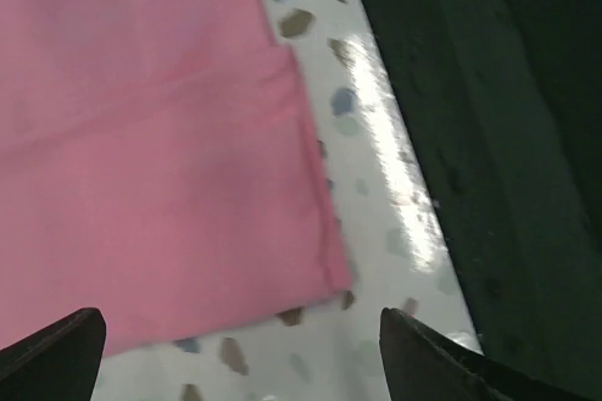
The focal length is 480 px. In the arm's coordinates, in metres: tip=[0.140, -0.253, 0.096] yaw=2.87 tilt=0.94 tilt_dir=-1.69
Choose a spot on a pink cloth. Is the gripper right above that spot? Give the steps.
Pink cloth: pixel (94, 129)
Going straight down, the gripper lands at: (282, 304)
Error right in the picture ≈ -0.104 m
Error up in the picture ≈ 0.094 m
Picture right, in the arm's axes = (cos(yaw), sin(yaw)) = (cos(2.87), sin(2.87)) = (-0.963, 0.268)
Picture up, in the arm's axes = (-sin(yaw), cos(yaw)) = (-0.268, -0.963)
Move = error right * picture right + error up * picture up = -0.104 * (-0.963, 0.268) + 0.094 * (-0.268, -0.963) = (0.075, -0.118) m
New position = tip + move = (0.140, -0.253) + (0.075, -0.118) = (0.215, -0.371) m
Length of the move = sqrt(0.075^2 + (-0.118)^2) = 0.140 m
Lined up (within 0.02 m)? 0.140 >= 0.02, so no
